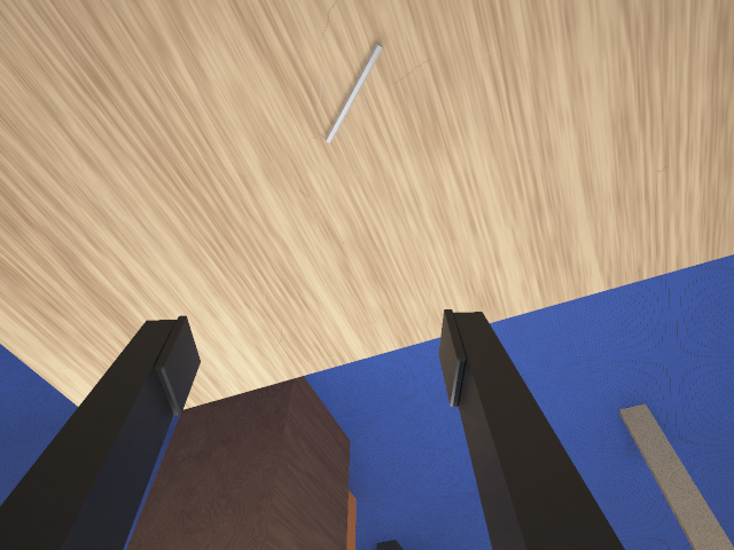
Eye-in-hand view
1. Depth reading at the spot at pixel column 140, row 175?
About 0.314 meters.
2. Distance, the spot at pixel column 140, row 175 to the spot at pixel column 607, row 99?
About 0.316 meters.
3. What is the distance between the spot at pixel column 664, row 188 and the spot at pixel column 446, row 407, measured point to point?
About 1.693 meters.
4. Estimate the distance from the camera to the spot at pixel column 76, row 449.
About 0.077 meters.
